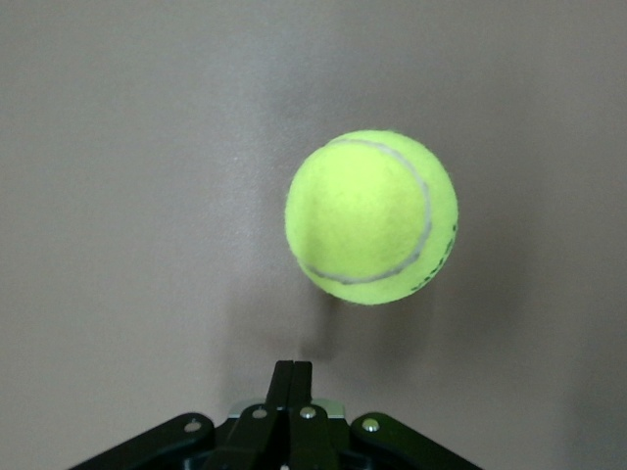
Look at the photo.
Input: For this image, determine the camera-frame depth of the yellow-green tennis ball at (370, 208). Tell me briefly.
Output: 12.9 cm from the camera.
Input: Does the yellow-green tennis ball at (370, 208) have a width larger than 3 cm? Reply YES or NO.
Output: YES
